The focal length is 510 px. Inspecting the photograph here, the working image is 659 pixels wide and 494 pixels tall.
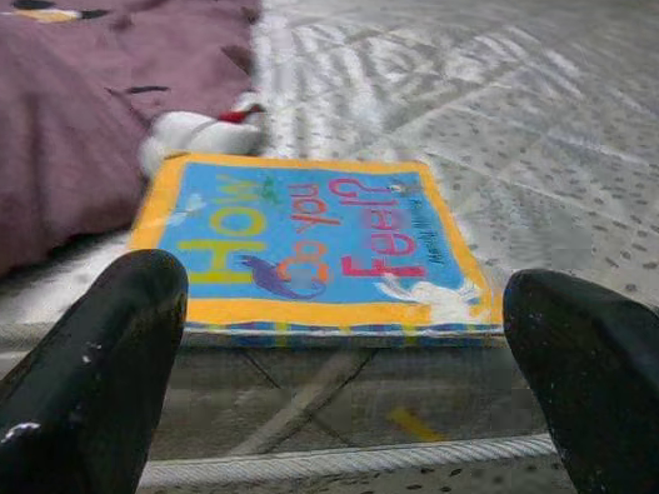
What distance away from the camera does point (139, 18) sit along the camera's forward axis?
1.946ft

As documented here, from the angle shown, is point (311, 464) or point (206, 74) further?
point (206, 74)

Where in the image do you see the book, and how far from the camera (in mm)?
(304, 243), 281 mm

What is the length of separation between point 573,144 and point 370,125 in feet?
0.553

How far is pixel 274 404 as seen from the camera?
24.3 centimetres

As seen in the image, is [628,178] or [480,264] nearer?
[480,264]

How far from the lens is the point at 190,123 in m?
0.359

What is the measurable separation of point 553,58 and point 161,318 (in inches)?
26.25

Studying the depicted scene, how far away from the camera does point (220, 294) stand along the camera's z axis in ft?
0.788

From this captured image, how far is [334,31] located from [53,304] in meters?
0.542

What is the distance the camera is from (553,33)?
0.726 m

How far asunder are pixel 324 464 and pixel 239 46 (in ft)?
1.265

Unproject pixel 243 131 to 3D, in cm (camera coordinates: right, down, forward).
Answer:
(-6.3, -8.3, 36.9)

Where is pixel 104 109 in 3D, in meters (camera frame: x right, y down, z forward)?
(-0.148, -0.090, 0.331)

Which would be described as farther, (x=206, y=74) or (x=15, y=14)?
(x=15, y=14)

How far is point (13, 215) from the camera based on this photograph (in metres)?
0.243

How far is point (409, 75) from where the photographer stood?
0.548 metres

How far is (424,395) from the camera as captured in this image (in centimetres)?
25.0
